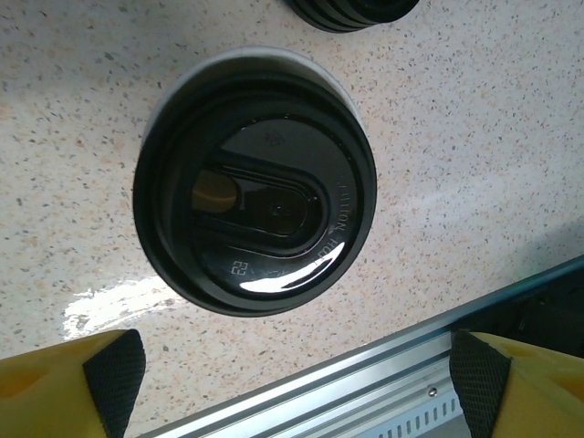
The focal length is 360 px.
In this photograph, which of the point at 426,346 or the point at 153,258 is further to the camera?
the point at 426,346

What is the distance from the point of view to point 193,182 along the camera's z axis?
0.11 m

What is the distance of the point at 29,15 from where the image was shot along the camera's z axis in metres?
0.18

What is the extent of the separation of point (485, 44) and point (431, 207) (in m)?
0.14

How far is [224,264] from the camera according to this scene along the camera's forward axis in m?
0.12

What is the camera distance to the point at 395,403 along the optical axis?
344 millimetres

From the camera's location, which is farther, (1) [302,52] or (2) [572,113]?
(2) [572,113]

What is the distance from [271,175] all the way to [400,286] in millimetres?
229

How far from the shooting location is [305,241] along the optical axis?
0.13 metres

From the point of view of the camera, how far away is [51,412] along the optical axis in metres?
0.06

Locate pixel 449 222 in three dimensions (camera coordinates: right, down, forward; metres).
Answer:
(0.138, 0.003, 0.310)

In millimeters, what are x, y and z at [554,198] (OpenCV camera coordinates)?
(260, -20, 348)

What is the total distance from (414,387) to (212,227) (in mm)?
319

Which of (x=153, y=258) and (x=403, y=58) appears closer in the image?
(x=153, y=258)

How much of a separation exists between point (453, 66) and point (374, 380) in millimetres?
279

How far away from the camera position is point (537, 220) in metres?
0.35

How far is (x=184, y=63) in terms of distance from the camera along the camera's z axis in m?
0.21

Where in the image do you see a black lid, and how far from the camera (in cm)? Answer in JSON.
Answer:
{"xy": [256, 192], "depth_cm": 11.7}
